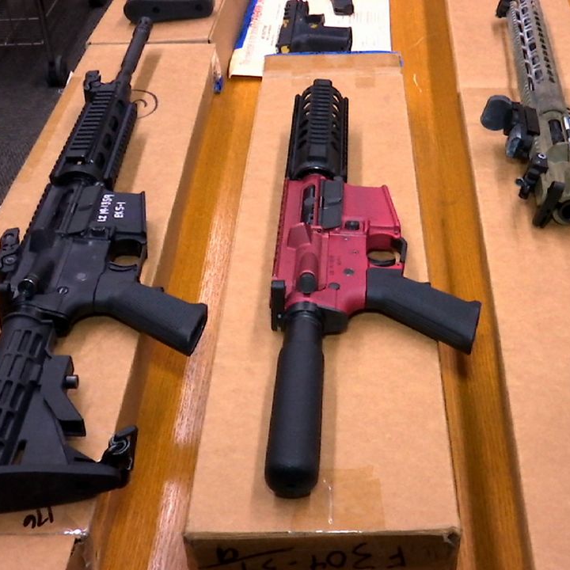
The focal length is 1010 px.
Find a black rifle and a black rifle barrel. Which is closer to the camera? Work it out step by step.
Black rifle: at (48, 303), depth: about 105.9 cm
Black rifle barrel: at (134, 51), depth: about 143.7 cm
Comparison: 105.9 < 143.7
Closer: black rifle
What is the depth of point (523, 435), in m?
0.992
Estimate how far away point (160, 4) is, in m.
1.571
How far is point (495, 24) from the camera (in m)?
1.606
